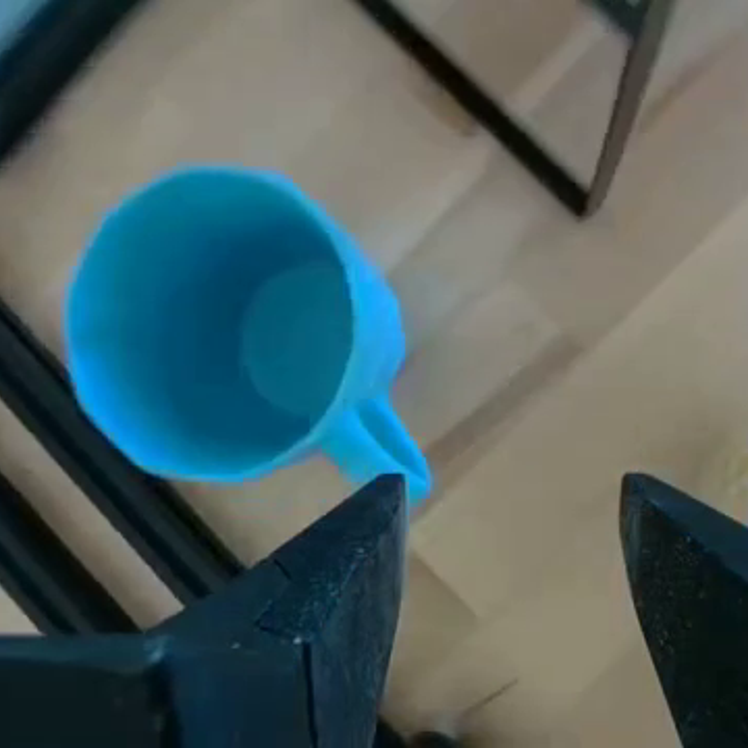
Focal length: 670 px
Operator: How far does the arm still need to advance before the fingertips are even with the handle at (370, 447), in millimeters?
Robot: 74
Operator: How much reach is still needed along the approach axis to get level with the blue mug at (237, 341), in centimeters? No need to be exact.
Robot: 16
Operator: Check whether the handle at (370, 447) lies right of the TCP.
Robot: No.
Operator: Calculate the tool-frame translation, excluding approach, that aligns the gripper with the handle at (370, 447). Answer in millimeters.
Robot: left: 32, then down: 26
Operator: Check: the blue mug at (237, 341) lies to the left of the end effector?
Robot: Yes.
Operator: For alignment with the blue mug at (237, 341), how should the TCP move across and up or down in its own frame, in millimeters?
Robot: left: 95, then down: 22
